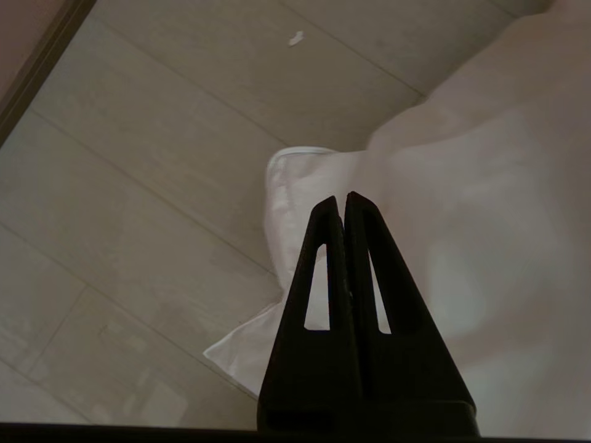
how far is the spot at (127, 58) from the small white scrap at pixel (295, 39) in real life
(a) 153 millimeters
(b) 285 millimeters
b
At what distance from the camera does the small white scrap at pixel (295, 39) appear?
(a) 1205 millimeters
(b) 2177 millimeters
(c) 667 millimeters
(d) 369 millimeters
c
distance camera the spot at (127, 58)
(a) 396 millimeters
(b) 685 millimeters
b
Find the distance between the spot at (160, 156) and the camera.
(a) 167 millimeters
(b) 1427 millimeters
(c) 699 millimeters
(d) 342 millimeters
c
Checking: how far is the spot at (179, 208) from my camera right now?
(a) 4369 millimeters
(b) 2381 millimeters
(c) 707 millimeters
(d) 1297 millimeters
c
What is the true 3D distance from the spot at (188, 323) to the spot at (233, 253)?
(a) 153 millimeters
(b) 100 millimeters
a
